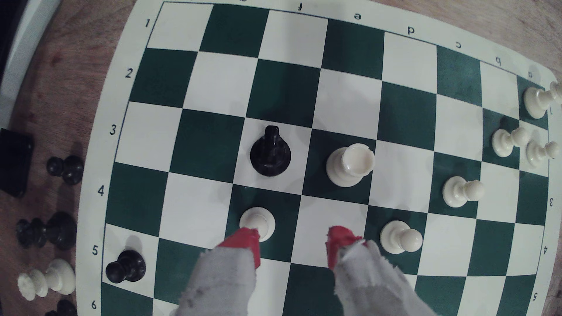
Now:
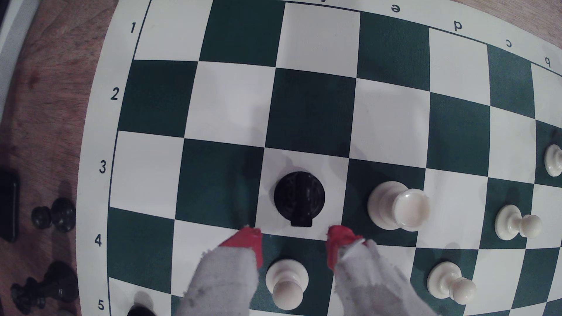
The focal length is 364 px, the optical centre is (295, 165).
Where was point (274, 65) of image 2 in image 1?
[257, 56]
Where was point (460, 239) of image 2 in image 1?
[409, 201]
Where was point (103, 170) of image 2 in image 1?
[112, 132]
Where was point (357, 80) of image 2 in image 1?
[322, 70]
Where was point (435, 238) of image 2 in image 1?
[386, 199]
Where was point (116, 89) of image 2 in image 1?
[130, 70]
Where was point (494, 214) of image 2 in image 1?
[441, 183]
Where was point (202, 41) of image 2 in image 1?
[202, 36]
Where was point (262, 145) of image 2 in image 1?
[244, 115]
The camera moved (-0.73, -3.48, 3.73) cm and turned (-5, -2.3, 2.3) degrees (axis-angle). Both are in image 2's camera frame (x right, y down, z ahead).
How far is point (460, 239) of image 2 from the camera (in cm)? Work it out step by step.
Same point in image 1: (409, 201)
Lens distortion: too large to triangulate
Depth by eye ≈ 15.6 cm
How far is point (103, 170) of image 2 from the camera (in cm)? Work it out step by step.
Same point in image 1: (112, 132)
Lens distortion: too large to triangulate
Depth by eye ≈ 15.5 cm
